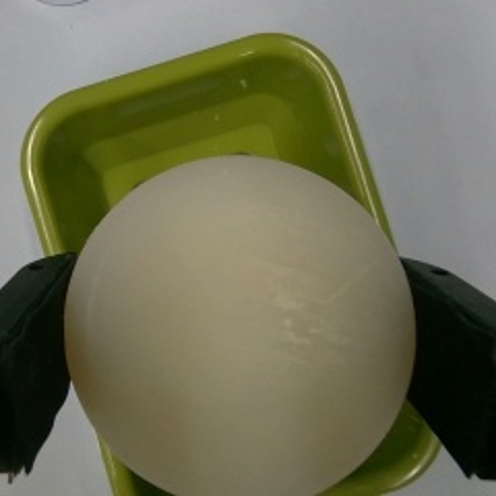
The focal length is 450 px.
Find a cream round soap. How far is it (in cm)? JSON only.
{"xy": [238, 313], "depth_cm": 7.3}
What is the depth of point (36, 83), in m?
0.165
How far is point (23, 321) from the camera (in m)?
0.070
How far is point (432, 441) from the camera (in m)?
0.116
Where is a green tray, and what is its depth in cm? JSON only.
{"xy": [249, 98], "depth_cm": 14.2}
